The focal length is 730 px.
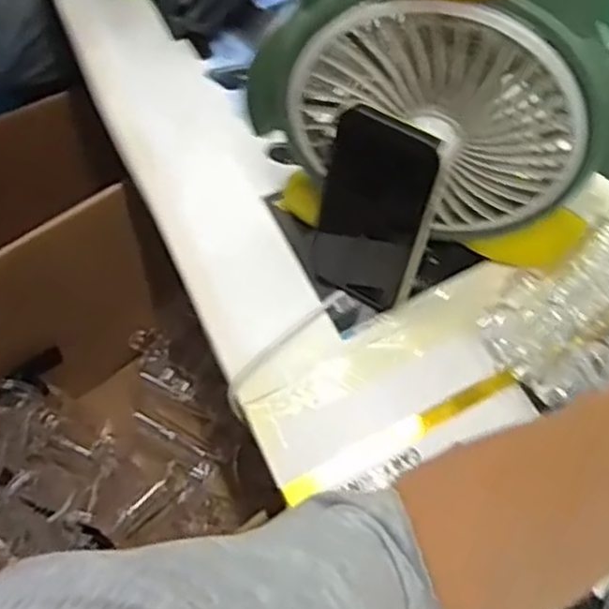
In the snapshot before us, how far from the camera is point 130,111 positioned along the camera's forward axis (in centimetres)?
63.7

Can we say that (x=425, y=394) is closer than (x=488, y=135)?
No

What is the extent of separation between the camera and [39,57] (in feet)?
3.689

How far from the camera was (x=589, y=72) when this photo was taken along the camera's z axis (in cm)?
39.6

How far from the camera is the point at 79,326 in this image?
2.968 feet

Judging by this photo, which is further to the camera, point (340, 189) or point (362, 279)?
point (340, 189)

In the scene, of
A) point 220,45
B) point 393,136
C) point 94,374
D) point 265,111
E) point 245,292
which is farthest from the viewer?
point 94,374

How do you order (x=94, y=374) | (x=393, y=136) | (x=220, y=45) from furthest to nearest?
(x=94, y=374)
(x=220, y=45)
(x=393, y=136)

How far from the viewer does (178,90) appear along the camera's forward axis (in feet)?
2.164

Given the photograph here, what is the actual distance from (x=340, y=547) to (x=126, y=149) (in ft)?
1.337

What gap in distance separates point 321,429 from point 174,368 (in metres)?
0.454

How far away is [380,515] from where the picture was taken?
0.366 m

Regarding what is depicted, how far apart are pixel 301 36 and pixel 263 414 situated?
0.817 feet

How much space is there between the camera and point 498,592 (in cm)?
33.4

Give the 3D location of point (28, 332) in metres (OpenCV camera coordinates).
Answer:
(-0.312, 0.029, 0.859)

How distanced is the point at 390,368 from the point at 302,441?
0.079m

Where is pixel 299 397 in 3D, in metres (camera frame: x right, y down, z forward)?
(-0.003, 0.063, 0.514)

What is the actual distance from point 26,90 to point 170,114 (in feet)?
2.044

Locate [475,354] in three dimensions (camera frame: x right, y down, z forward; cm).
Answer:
(11.8, 3.4, 50.5)

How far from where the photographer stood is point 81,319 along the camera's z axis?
895 millimetres

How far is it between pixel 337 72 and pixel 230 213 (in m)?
0.184

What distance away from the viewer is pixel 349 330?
1.766 ft

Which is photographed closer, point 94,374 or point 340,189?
point 340,189
